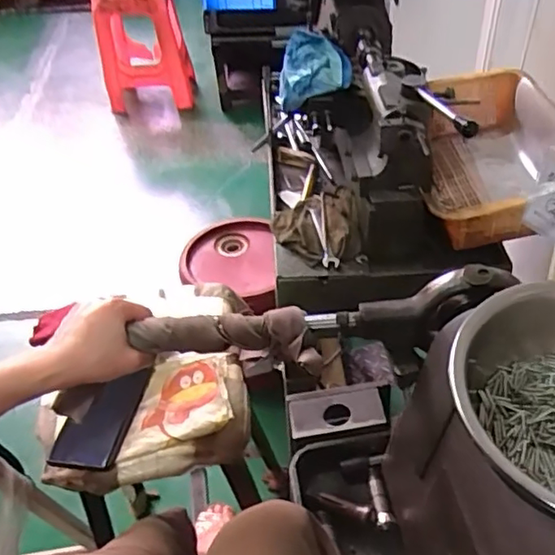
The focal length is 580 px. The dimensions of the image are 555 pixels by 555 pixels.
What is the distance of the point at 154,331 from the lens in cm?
55.0

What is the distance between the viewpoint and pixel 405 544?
58.6 cm

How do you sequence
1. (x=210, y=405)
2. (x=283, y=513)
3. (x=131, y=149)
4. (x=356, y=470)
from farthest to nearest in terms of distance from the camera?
(x=131, y=149) → (x=210, y=405) → (x=356, y=470) → (x=283, y=513)

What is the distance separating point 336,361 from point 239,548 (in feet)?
2.718

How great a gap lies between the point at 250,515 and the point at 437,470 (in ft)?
0.558

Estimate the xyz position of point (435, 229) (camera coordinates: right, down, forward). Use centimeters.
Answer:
(25.4, -7.6, 91.5)

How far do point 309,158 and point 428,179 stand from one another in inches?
14.86

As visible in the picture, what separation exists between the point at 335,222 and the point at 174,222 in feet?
6.083

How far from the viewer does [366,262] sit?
2.991 ft

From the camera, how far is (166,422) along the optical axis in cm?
74.1

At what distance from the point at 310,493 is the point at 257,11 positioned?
2.537 metres

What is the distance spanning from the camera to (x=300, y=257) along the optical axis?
0.925 meters

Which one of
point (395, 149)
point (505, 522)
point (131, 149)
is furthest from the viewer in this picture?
point (131, 149)

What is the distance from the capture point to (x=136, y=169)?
2.823 m

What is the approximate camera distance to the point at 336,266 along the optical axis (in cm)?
90.6

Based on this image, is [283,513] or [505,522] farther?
[283,513]

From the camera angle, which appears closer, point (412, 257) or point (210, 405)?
point (210, 405)

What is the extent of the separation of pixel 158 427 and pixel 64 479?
0.118 m

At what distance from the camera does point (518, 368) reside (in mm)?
404

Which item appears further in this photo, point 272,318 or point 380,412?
point 380,412

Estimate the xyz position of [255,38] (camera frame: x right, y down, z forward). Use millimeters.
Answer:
(-78, -1052, 2732)

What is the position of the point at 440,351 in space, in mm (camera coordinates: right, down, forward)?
(138, 63, 477)

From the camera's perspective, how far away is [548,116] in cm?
102.3
